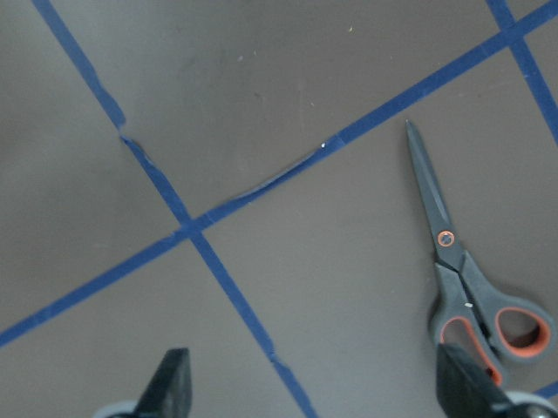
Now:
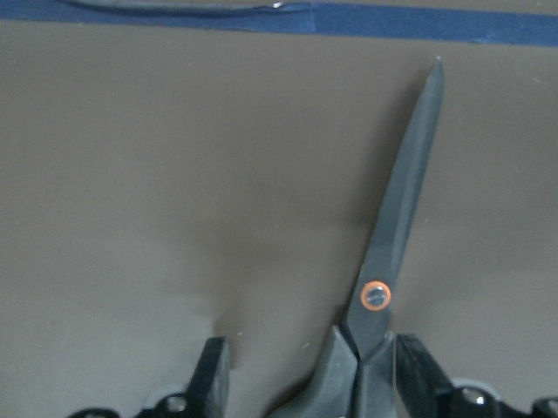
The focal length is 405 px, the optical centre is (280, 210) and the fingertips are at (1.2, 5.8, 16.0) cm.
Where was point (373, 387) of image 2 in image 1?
[472, 280]
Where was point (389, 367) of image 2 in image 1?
[474, 267]
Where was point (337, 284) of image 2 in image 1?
[424, 243]
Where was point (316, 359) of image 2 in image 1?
[437, 283]
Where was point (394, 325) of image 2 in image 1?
[465, 245]
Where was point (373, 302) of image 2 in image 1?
[446, 242]
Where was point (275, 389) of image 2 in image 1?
[426, 309]
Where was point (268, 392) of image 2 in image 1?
[423, 312]
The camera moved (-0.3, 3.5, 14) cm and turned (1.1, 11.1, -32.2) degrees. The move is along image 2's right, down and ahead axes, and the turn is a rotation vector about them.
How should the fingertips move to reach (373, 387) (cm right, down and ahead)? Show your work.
Match in image 1: (472, 280)
Lens distortion: small
With the camera's turn undone = (472, 280) rotated by (-1.1, -11.1, 32.2) degrees = (324, 350)
Parallax in x = 324 - 373 = -49 px
Pixels from centre = 324 - 280 = 44 px
Depth = (focal length × move right - pixels from centre × move ahead) / parallax = (405 × (-0.3) - 44 × 14) / (-49) = (-121.5 - 616) / (-49) = -737.5 / (-49) = 15.1 cm
Right of the camera = (x - centre x) × depth / focal length = (373 - 280) × 15.1 / 405 = 3.5 cm
Down from the camera = (y - centre y) × depth / focal length = (387 - 210) × 15.1 / 405 = 6.6 cm
From the fingertips = (right, down, depth) - fingertips = (3.5, 6.6, 15.1) - (1.2, 5.8, 16.0) = (2.3, 0.8, -0.9) cm
Would closing now pinch that exact spot? maybe
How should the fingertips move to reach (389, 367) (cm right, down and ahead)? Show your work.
Match in image 1: (474, 267)
Lens distortion: small
With the camera's turn undone = (474, 267) rotated by (-1.1, -11.1, 32.2) degrees = (332, 340)
Parallax in x = 332 - 389 = -57 px
Pixels from centre = 332 - 280 = 52 px
Depth = (focal length × move right - pixels from centre × move ahead) / parallax = (405 × (-0.3) - 52 × 14) / (-57) = (-121.5 - 728) / (-57) = -849.5 / (-57) = 14.9 cm
Right of the camera = (x - centre x) × depth / focal length = (389 - 280) × 14.9 / 405 = 4.0 cm
Down from the camera = (y - centre y) × depth / focal length = (367 - 210) × 14.9 / 405 = 5.8 cm
From the fingertips = (right, down, depth) - fingertips = (4.0, 5.8, 14.9) - (1.2, 5.8, 16.0) = (2.8, 0.0, -1.1) cm
Would closing now pinch that exact spot? maybe
